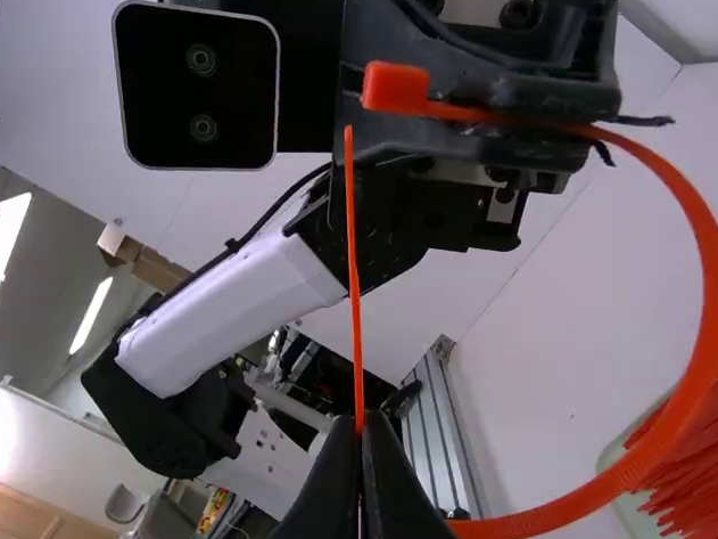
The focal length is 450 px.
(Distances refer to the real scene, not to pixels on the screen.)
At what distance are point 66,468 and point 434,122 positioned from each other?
13.963 ft

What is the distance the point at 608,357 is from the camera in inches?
21.66

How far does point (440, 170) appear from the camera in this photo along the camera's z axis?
12.5 cm

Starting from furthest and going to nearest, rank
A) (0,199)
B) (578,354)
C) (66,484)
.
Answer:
1. (66,484)
2. (0,199)
3. (578,354)

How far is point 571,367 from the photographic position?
0.595 m

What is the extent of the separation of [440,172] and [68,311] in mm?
4673

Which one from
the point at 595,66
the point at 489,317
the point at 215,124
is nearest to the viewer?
the point at 595,66

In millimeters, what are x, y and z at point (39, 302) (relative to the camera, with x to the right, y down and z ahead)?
(-2538, 262, 3502)

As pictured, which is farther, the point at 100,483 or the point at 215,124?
the point at 100,483

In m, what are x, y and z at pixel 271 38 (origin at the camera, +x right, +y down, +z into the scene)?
(-0.024, -0.062, 0.120)

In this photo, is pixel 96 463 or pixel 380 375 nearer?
pixel 380 375

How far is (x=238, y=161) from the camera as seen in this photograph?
13.1 cm

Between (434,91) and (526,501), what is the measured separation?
23.52 inches

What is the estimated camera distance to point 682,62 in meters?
0.724

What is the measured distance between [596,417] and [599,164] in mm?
471

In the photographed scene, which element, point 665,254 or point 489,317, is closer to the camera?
point 665,254

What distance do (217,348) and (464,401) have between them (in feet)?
1.906

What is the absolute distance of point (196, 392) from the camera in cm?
35.6

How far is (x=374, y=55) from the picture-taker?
98mm

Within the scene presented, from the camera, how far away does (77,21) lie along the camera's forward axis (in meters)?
0.717

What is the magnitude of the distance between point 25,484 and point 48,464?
6.88 inches

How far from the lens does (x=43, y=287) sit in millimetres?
3483

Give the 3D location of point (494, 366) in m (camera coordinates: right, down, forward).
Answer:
(0.230, 0.164, 0.755)
